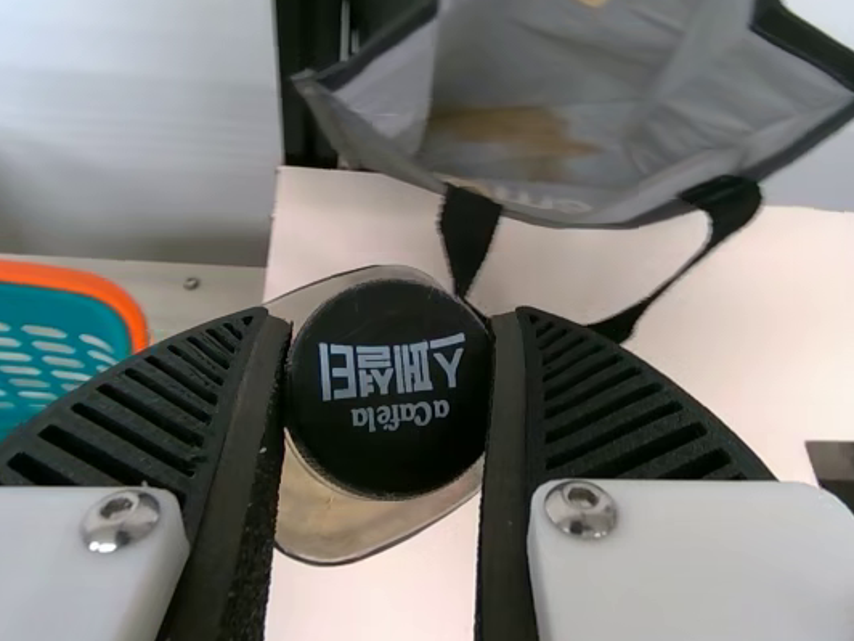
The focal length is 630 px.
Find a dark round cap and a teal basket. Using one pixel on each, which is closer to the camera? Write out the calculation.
Dark round cap: pixel (389, 378), depth ~ 11.1 cm
Teal basket: pixel (4, 346), depth ~ 39.4 cm
Comparison: 11.1 < 39.4
Closer to the camera: dark round cap
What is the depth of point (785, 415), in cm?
42.3
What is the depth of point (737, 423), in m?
0.414
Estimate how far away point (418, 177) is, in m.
0.273
